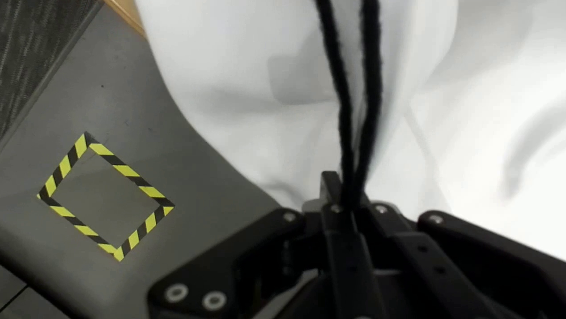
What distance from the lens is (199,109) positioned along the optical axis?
20.1 cm

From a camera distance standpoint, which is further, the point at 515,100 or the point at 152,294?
the point at 515,100

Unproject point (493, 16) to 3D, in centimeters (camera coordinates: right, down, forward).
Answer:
(12.5, -8.5, 19.5)

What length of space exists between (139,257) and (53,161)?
2.058ft

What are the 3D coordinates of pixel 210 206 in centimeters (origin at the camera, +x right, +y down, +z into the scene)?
(-34.0, 22.2, 153.9)

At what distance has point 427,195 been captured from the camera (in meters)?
0.223

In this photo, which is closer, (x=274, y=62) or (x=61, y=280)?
(x=274, y=62)

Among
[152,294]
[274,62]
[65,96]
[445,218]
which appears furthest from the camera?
[65,96]

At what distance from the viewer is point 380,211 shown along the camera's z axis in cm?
12.6

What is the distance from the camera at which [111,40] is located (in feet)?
4.372

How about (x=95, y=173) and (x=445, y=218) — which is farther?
(x=95, y=173)

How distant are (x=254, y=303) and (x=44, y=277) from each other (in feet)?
7.438

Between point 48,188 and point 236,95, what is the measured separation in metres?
1.825

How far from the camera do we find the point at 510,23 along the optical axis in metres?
0.195

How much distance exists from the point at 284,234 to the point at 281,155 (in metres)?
0.124

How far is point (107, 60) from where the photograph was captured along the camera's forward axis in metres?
1.362

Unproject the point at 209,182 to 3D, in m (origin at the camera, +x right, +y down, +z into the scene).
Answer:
(-0.337, 0.105, 1.494)

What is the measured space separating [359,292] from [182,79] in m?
0.154

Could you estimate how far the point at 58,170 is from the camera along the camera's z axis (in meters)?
1.574

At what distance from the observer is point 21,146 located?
1.560 m

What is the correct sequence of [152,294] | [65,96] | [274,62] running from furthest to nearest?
[65,96]
[274,62]
[152,294]

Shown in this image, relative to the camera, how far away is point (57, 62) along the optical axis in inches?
54.52

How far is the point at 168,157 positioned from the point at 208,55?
1380mm
